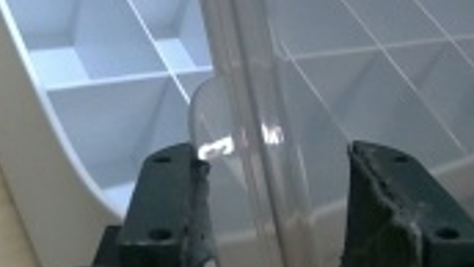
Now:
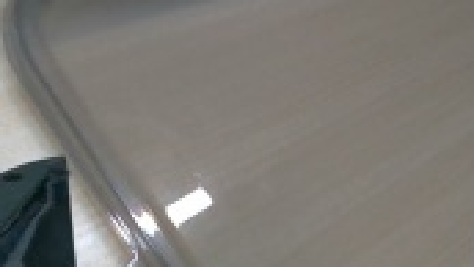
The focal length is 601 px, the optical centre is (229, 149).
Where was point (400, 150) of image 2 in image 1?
out of view
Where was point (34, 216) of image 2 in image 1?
on the gripper
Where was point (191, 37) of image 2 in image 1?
out of view
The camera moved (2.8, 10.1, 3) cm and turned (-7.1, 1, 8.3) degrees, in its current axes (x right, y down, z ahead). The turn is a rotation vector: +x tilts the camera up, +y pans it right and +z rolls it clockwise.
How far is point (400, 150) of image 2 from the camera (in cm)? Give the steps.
Match in image 1: out of view, so can't triangulate
Depth by eye ≈ 20.6 cm
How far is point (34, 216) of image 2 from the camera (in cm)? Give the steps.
Match in image 1: it moves with the camera, so can't triangulate
Depth by eye ≈ 8.5 cm
